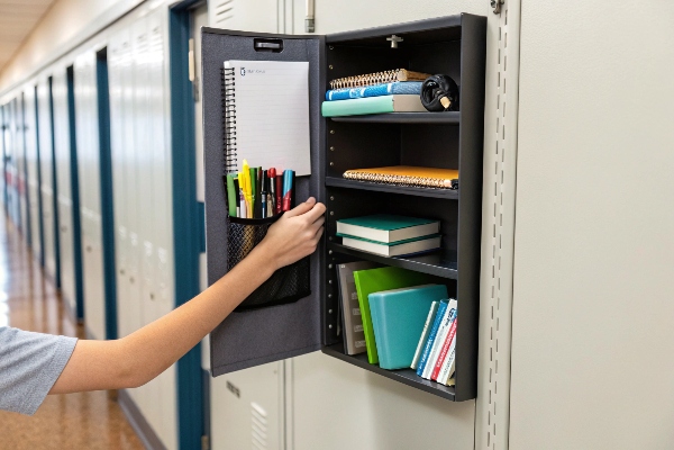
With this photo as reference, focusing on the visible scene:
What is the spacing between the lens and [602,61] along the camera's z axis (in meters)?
1.18

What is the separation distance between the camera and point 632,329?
1176mm

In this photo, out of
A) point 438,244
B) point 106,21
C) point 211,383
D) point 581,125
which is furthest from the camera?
point 106,21

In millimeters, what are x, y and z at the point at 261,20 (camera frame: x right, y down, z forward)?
(-254, -682, 2346)

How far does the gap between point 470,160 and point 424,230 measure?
11.1 inches

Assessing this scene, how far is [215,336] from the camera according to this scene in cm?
161

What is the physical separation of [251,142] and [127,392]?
3.33 metres

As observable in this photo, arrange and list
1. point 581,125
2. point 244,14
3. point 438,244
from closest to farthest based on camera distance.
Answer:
point 581,125 < point 438,244 < point 244,14

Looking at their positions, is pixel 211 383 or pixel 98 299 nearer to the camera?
pixel 211 383

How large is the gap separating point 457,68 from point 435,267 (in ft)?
1.60

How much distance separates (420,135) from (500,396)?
27.2 inches

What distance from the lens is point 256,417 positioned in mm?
2609

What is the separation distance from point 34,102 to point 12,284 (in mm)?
2263

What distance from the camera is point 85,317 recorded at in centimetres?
606

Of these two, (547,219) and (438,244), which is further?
(438,244)

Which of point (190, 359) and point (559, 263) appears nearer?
point (559, 263)

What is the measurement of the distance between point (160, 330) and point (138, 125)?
2.48m

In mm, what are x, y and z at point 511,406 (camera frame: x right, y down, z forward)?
(352, 365, 1412)

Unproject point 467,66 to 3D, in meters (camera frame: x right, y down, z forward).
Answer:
(0.26, -0.31, 1.38)

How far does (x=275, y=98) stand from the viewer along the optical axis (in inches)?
63.6

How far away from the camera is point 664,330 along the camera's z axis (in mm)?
1132

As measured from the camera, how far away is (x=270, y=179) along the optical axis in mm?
1599

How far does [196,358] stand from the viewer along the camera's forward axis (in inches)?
131
